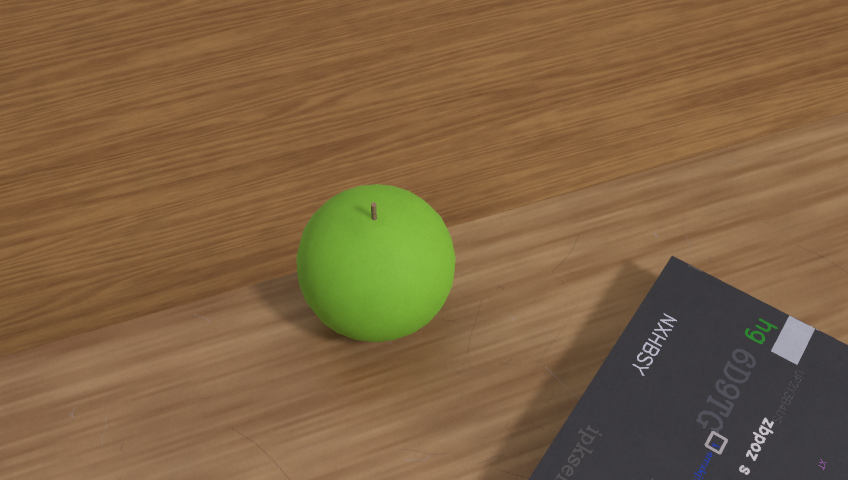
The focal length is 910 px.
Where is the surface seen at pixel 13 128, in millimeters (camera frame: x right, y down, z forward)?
(-813, -221, 1807)

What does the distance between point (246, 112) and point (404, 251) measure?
1489 mm

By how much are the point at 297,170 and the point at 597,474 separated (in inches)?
55.56

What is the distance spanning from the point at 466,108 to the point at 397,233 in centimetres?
146.5

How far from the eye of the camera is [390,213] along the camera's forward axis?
428 mm

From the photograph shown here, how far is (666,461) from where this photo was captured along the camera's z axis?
404 mm

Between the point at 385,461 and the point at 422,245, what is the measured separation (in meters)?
0.104

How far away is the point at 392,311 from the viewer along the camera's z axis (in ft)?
1.388

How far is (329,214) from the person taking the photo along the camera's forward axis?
433mm

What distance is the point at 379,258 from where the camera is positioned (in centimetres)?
41.7

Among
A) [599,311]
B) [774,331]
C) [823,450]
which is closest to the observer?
[823,450]

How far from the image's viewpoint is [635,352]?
17.18 inches

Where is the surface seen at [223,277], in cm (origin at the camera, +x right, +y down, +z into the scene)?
(-35.2, 6.6, 160.3)

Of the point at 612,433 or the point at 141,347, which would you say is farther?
the point at 141,347

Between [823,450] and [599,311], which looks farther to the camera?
[599,311]

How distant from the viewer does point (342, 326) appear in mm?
434

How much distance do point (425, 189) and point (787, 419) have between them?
4.382ft

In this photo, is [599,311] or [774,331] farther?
[599,311]

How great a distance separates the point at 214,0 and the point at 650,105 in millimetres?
987

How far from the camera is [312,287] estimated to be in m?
0.431

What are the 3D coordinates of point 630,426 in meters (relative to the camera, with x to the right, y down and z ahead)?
(0.094, 0.084, 0.413)

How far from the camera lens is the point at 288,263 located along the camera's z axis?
5.326ft

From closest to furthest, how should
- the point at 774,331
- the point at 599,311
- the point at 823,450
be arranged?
the point at 823,450 → the point at 774,331 → the point at 599,311
